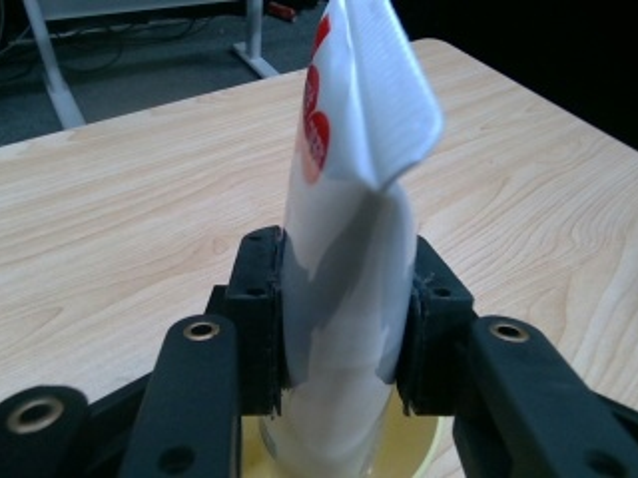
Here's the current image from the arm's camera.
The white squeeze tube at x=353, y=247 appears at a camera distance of 7 cm.
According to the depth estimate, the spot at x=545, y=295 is 31 cm from the camera.
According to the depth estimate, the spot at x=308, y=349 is 8 cm from the camera.
